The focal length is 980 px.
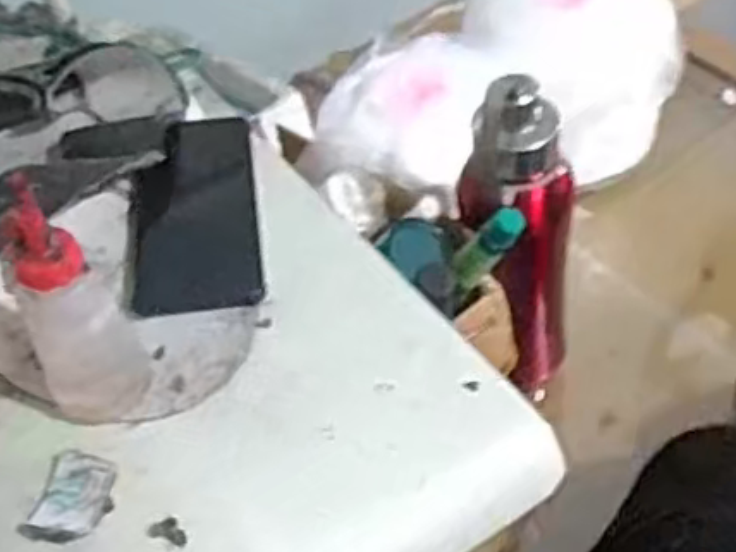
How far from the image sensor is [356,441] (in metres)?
0.50

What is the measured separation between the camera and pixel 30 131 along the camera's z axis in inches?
26.39

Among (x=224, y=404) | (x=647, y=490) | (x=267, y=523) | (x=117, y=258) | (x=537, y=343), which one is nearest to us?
(x=267, y=523)

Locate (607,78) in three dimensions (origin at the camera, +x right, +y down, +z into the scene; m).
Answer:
(0.213, -0.176, 0.884)

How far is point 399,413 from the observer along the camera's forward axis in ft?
1.68

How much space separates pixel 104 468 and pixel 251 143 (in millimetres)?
253

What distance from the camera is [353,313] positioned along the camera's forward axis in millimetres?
558

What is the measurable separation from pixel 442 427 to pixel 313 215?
0.580 ft

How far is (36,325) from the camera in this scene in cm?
47.1

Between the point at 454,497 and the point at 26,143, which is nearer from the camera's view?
the point at 454,497

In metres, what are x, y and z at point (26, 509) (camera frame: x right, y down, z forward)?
(-0.172, 0.118, 0.485)

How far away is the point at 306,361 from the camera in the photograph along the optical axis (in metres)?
0.54

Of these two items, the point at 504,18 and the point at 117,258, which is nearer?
the point at 117,258

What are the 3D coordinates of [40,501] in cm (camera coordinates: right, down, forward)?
(-16.5, 11.4, 48.6)

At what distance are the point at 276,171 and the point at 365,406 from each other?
0.645ft

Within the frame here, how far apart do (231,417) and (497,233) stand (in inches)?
8.37

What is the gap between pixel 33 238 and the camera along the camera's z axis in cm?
45.0

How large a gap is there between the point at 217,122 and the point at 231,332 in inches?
7.14

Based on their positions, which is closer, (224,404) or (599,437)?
(224,404)

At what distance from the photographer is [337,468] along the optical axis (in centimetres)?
49.3

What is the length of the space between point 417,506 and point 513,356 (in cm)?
28.0

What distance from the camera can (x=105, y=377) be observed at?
1.641 ft

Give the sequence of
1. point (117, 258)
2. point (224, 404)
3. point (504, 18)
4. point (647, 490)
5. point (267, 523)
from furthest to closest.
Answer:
point (504, 18) > point (647, 490) > point (117, 258) > point (224, 404) > point (267, 523)
